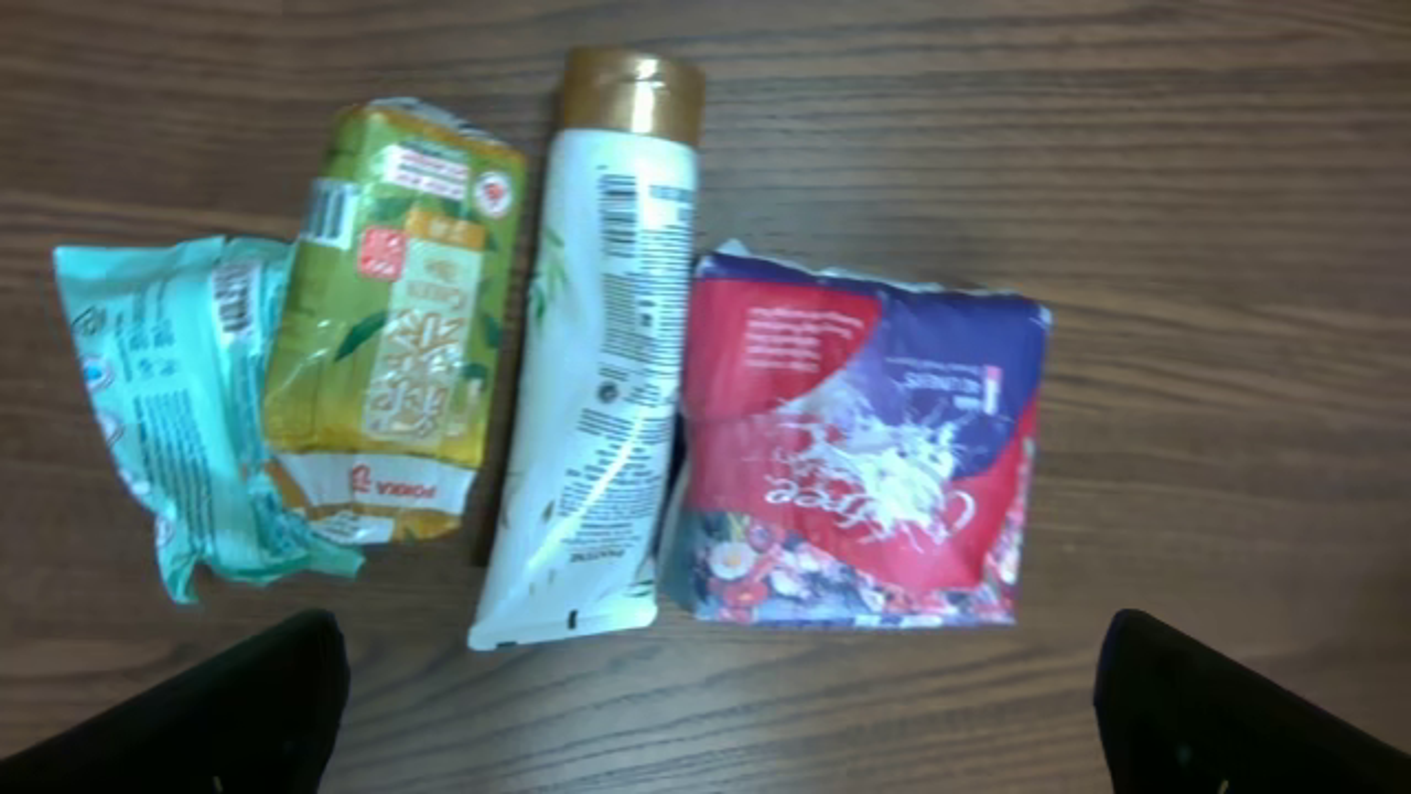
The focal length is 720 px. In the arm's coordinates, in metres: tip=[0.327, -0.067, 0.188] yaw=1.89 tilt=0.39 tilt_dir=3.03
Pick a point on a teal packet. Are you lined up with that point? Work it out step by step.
Teal packet: pixel (173, 307)
Spot straight below the gripper: (629, 453)
Error right in the image ~ -0.149 m
Error up in the image ~ 0.048 m
Image right, in the arm's axes = (cos(yaw), sin(yaw)) = (cos(1.89), sin(1.89)) = (-0.314, 0.949)
Image up, in the arm's axes = (-sin(yaw), cos(yaw)) = (-0.949, -0.314)
Move = error right * image right + error up * image up = -0.149 * (-0.314, 0.949) + 0.048 * (-0.949, -0.314) = (0.001, -0.156) m
Target = tip + move = (0.327, -0.067) + (0.001, -0.156) = (0.328, -0.223) m
Distance to move = sqrt(0.001**2 + (-0.156)**2) = 0.156 m
Lined up (within 0.02 m)? 0.156 >= 0.02, so no
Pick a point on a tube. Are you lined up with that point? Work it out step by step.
Tube: pixel (569, 583)
Spot straight below the gripper: (629, 453)
Error right in the image ~ -0.021 m
Error up in the image ~ -0.050 m
Image right, in the arm's axes = (cos(yaw), sin(yaw)) = (cos(1.89), sin(1.89)) = (-0.314, 0.949)
Image up, in the arm's axes = (-sin(yaw), cos(yaw)) = (-0.949, -0.314)
Move = error right * image right + error up * image up = -0.021 * (-0.314, 0.949) + (-0.050) * (-0.949, -0.314) = (0.054, -0.004) m
Target = tip + move = (0.327, -0.067) + (0.054, -0.004) = (0.381, -0.071) m
Distance to move = sqrt(0.054**2 + (-0.004)**2) = 0.054 m
Lined up (within 0.02 m)? 0.054 >= 0.02, so no
